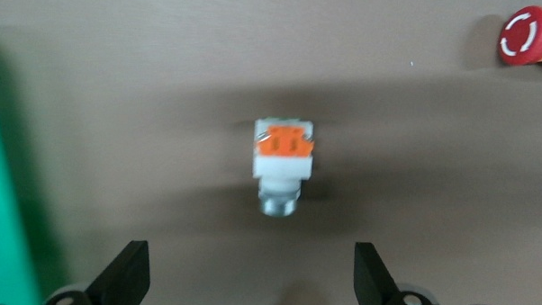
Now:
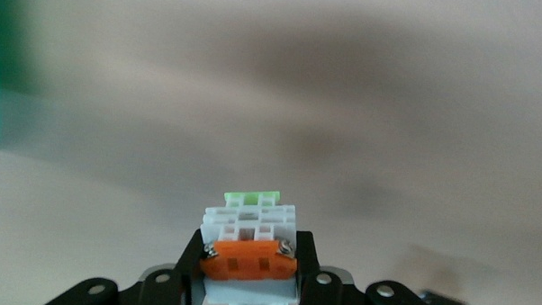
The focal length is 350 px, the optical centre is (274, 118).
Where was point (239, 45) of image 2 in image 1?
[209, 240]
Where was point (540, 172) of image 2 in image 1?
[432, 248]
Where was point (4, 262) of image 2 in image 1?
out of view
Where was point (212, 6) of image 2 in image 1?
[185, 224]
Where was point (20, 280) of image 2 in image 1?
out of view
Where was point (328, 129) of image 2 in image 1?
[284, 269]
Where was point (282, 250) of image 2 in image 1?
moved
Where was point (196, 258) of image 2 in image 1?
on the gripper
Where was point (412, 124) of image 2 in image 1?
[335, 248]
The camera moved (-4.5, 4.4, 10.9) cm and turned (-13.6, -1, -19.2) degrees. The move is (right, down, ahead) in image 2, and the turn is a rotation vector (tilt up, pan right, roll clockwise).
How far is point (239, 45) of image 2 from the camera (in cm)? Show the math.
Same point in image 1: (209, 240)
Lens distortion: small
Without the rotation = (209, 240) rotated by (13.6, 1, 19.2) degrees = (197, 128)
Disparity in y = 128 - 45 = 83 px
Pixels from centre = 128 - 118 = 10 px
Depth = (focal length * move down - pixels from centre * move ahead) / disparity = (350 * 4.4 - 10 * 10.9) / 83 = (1540 - 109) / 83 = 1431 / 83 = 17.2 cm
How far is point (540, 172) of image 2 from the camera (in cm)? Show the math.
Same point in image 1: (432, 248)
Lens distortion: small
Without the rotation = (432, 248) rotated by (13.6, 1, 19.2) degrees = (393, 203)
Disparity in x = 393 - 540 = -147 px
Pixels from centre = 393 - 274 = 119 px
Depth = (focal length * move right - pixels from centre * move ahead) / disparity = (350 * (-4.5) - 119 * 10.9) / (-147) = (-1575 - 1297.1) / (-147) = -2872.1 / (-147) = 19.5 cm
